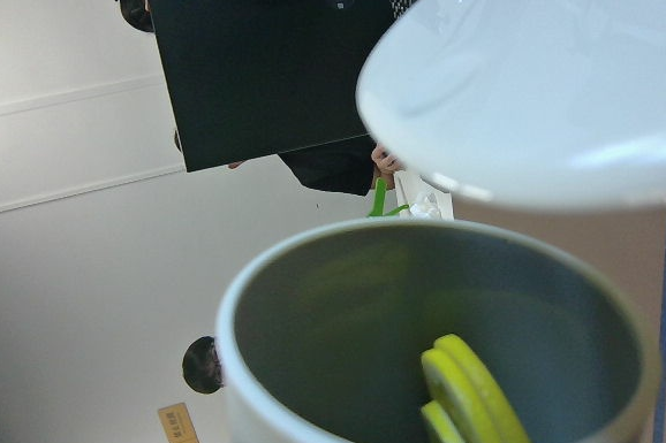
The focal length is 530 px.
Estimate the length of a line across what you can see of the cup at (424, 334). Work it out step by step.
Real size ≈ 9.7 cm
Edge pixels: (217, 334), (649, 334)
Size in pixels = 649 − 217 = 432 px
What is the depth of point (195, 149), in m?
0.671
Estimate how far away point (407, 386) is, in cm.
14.4
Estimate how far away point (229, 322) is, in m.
0.108
